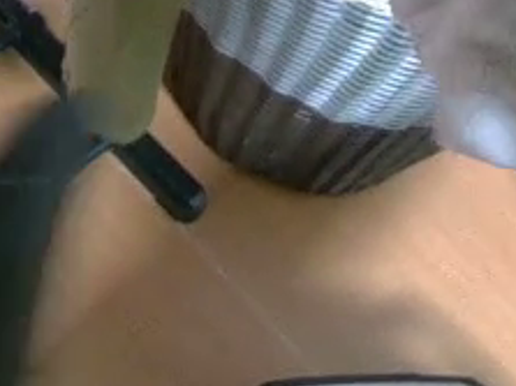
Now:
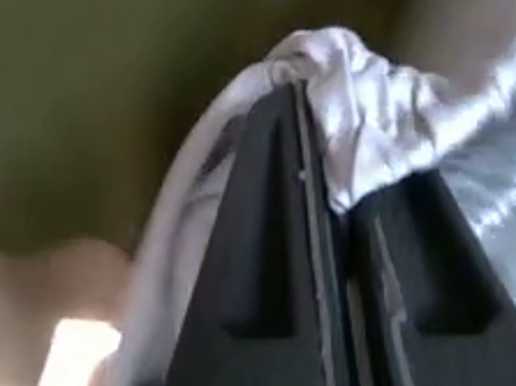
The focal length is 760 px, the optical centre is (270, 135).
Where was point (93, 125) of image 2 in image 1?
out of view
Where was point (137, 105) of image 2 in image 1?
out of view
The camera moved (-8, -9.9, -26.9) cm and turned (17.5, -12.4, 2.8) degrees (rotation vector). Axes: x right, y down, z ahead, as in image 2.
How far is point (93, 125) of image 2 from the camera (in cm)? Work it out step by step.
Match in image 1: out of view, so can't triangulate
Estimated depth ≈ 57.6 cm
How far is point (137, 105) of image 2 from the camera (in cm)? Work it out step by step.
Match in image 1: out of view, so can't triangulate
Estimated depth ≈ 55.4 cm
